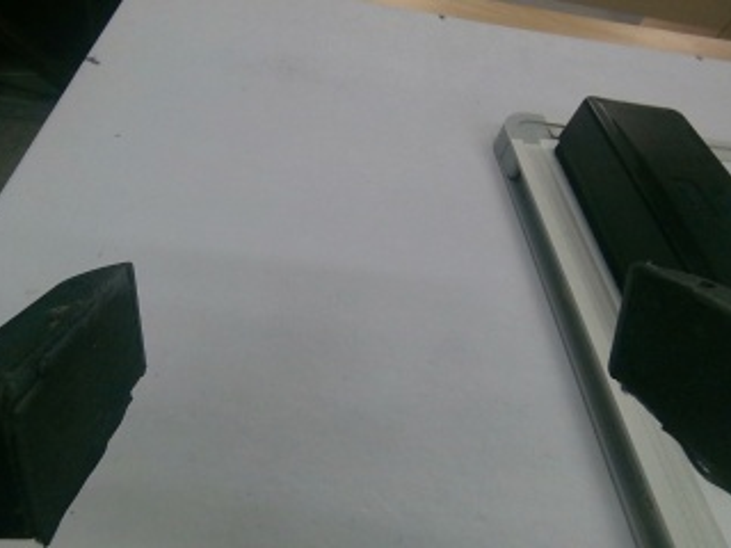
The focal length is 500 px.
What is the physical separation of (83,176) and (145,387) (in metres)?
0.10

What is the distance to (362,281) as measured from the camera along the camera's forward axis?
183mm

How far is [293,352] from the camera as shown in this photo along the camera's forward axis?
0.16m

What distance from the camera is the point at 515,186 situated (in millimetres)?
236

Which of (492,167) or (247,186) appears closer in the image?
(247,186)

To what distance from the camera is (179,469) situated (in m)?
0.13

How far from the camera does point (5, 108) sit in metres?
1.17

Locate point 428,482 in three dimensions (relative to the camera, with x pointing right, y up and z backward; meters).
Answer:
(0.018, -0.059, -0.142)

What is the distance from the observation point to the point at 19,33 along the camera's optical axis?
1020mm

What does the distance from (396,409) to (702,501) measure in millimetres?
90

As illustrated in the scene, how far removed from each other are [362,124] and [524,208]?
8.8 centimetres

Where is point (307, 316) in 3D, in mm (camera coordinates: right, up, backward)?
(-20, -14, -169)

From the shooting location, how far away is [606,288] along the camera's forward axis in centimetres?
19.5

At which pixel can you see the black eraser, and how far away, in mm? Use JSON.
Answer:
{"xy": [677, 199], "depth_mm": 191}

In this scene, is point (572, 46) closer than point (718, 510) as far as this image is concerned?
No

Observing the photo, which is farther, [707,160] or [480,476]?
[707,160]

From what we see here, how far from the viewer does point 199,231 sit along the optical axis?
18.2cm

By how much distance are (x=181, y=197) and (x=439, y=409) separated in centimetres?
12.5
